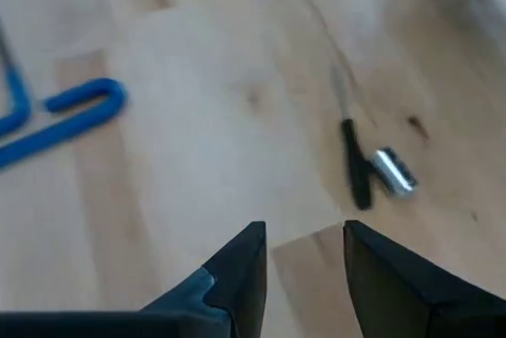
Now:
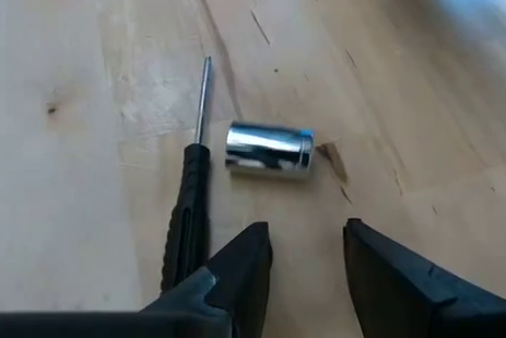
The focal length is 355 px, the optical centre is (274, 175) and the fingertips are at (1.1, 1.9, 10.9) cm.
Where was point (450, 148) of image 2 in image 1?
[483, 116]
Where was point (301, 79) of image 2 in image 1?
[392, 75]
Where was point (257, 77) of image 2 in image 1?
[366, 75]
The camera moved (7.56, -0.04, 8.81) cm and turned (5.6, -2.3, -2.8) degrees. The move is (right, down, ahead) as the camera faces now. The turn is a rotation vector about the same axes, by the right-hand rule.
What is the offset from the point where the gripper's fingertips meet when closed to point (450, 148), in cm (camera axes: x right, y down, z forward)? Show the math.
Match in image 1: (483, 116)
Lens distortion: small
Without the rotation = (483, 116) rotated by (-5.6, 2.3, 2.8) degrees = (502, 161)
Shift in x = 502 - 450 = 52 px
Pixels from centre = 502 - 274 = 228 px
Depth = (focal length × move right - pixels from centre × move ahead) / shift = (355 × 7.56 - 228 × 8.81) / 52 = (2683.8 - 2008.68) / 52 = 675.12 / 52 = 13.0 cm
Right of the camera = (x - centre x) × depth / focal length = (450 - 274) × 13.0 / 355 = 6.4 cm
Down from the camera = (y - centre y) × depth / focal length = (148 - 175) × 13.0 / 355 = -1.0 cm
Offset = (right, down, depth) - fingertips = (6.4, -1.0, 13.0) - (1.1, 1.9, 10.9) = (5.3, -2.9, 2.1) cm
Would closing now pinch that exact spot? no
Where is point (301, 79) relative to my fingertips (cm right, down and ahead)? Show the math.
Match in image 1: (392, 75)
Lens distortion: small
Without the rotation = (392, 75) rotated by (-5.6, 2.3, 2.8) degrees = (409, 117)
Shift in x = 409 - 301 = 108 px
Pixels from centre = 409 - 274 = 135 px
Depth = (focal length × move right - pixels from centre × move ahead) / shift = (355 × 7.56 - 135 × 8.81) / 108 = (2683.8 - 1189.35) / 108 = 1494.45 / 108 = 13.8 cm
Right of the camera = (x - centre x) × depth / focal length = (301 - 274) × 13.8 / 355 = 1.0 cm
Down from the camera = (y - centre y) × depth / focal length = (79 - 175) × 13.8 / 355 = -3.7 cm
Offset = (right, down, depth) - fingertips = (1.0, -3.7, 13.8) - (1.1, 1.9, 10.9) = (-0.1, -5.6, 2.9) cm
Would closing now pinch that exact spot? no
